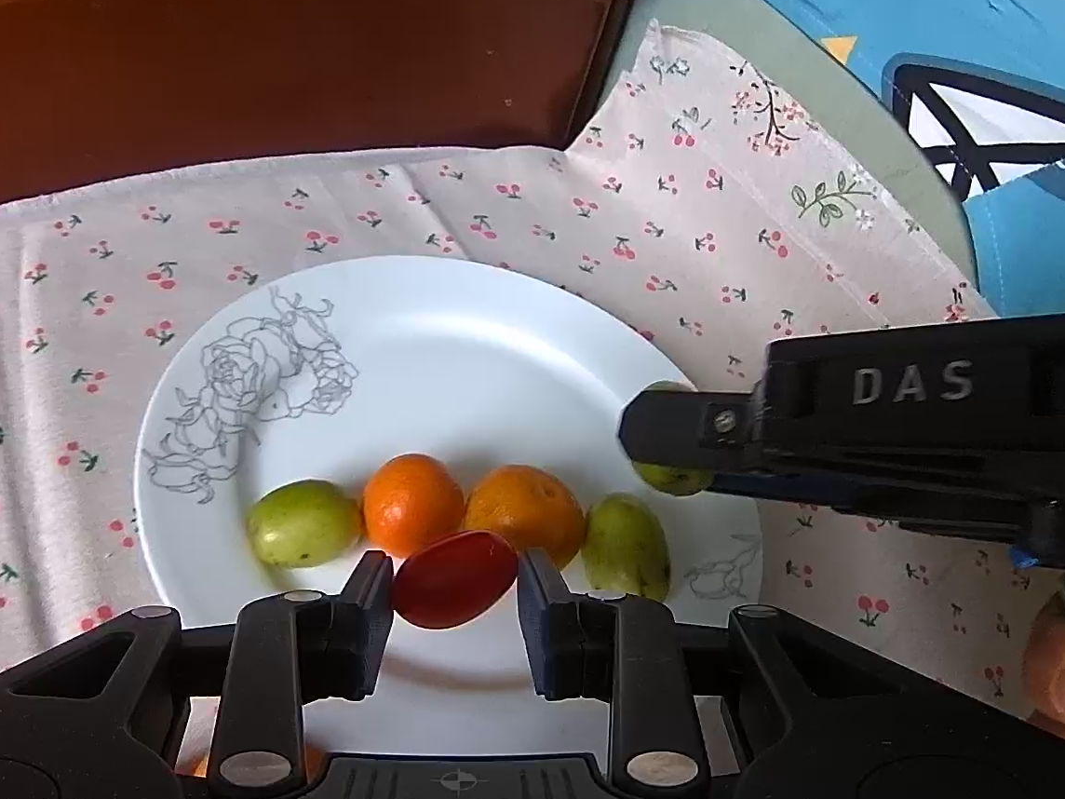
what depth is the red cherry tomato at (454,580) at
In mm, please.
about 145mm
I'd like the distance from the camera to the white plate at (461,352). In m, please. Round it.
about 0.27m
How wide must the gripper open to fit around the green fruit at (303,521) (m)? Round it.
about 0.03m
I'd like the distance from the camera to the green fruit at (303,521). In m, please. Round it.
about 0.18m
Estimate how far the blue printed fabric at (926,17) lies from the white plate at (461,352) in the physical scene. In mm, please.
about 259mm
